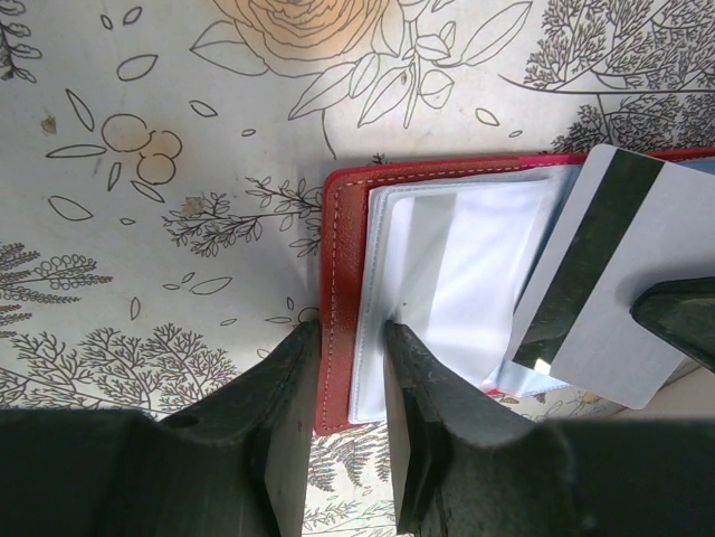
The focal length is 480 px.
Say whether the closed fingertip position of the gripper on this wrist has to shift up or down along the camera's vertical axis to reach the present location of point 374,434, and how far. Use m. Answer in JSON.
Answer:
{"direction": "down", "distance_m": 0.047}

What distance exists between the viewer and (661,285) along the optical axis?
14.3cm

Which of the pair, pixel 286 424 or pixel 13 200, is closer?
pixel 286 424

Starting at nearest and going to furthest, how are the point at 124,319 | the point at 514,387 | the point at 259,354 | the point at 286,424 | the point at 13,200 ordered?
the point at 286,424 < the point at 13,200 < the point at 124,319 < the point at 259,354 < the point at 514,387

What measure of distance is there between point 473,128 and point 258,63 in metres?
0.058

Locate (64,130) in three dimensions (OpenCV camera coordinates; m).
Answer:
(-0.061, -0.029, 0.100)

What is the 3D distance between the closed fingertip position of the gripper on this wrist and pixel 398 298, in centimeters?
1.9

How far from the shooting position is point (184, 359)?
0.144 meters

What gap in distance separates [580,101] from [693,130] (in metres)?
0.049

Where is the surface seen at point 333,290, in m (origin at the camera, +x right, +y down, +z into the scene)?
(-0.007, 0.006, 0.136)

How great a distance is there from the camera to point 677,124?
149mm

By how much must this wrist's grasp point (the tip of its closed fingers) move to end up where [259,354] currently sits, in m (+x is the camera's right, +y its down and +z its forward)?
(-0.030, 0.007, 0.002)

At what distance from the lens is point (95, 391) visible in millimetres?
141

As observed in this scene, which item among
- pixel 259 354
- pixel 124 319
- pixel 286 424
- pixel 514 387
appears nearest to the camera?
pixel 286 424

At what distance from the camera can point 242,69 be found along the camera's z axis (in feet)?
0.341

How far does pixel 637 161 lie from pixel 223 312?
4.87 inches

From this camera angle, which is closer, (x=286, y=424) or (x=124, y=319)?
(x=286, y=424)

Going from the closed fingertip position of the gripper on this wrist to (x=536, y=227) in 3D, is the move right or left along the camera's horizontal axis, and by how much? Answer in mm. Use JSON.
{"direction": "right", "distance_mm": 56}

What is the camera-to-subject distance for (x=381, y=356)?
0.507 feet

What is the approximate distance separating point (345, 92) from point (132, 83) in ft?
0.151

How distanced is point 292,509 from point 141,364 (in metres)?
0.077

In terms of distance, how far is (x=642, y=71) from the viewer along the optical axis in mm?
134

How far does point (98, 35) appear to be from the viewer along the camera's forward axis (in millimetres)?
93

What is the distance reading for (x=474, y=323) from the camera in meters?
0.160

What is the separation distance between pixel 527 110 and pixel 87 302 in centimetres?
12.8

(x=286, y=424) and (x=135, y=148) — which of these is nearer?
(x=286, y=424)

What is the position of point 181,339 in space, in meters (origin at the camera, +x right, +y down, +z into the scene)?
(-0.051, 0.021, 0.139)
